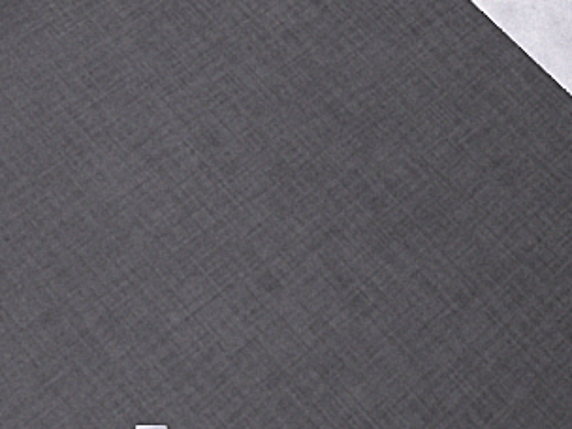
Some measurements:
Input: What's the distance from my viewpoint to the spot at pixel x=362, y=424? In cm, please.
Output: About 26.4 cm.
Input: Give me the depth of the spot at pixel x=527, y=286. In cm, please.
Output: I'd estimate 29.3 cm.
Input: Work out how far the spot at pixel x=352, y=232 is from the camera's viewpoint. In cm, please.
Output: Somewhere near 28.6 cm.
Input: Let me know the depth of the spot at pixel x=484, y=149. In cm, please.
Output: 30.9 cm or so.
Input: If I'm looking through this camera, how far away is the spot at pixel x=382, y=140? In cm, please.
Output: The camera is 30.2 cm from the spot at pixel x=382, y=140.
